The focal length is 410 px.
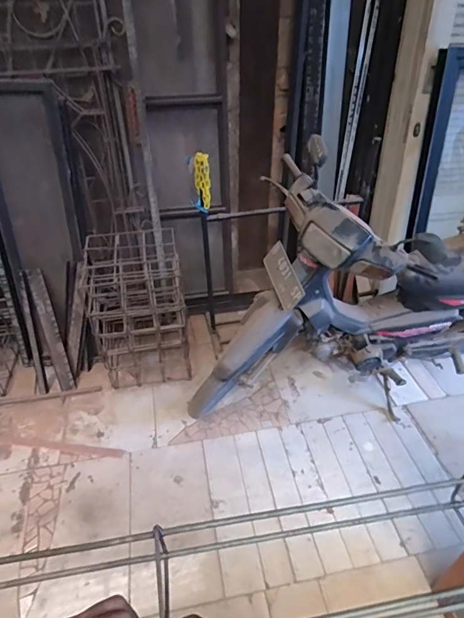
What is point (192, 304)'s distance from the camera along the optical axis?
2.50 metres

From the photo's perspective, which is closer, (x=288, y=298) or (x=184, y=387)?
(x=288, y=298)

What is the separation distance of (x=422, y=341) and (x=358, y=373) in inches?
13.46

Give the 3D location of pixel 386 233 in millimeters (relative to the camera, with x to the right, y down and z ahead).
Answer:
(880, -430, 2333)

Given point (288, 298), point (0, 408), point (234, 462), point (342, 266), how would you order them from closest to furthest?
point (342, 266), point (288, 298), point (234, 462), point (0, 408)

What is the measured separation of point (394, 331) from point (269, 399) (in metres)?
0.67

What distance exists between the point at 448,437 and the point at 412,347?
1.432 feet

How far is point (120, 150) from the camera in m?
1.94

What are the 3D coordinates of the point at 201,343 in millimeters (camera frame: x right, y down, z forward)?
(-176, 197, 2365)

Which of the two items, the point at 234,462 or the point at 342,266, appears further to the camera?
the point at 234,462

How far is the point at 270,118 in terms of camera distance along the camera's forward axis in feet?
8.27

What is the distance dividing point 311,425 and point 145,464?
75.5cm

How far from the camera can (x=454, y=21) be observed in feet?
5.92

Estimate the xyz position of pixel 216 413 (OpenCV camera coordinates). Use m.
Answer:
(-0.076, 0.499, 1.946)

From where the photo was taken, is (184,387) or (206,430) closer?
(206,430)

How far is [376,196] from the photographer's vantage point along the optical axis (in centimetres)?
239.3

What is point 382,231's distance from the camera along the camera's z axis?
2.39 metres

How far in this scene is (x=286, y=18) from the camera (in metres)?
2.13

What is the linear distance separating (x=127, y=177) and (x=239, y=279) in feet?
3.77

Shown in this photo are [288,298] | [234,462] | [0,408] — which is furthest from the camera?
[0,408]

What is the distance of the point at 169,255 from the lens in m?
2.07

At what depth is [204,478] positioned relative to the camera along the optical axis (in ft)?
5.56

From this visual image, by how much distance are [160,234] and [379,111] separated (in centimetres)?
138.5
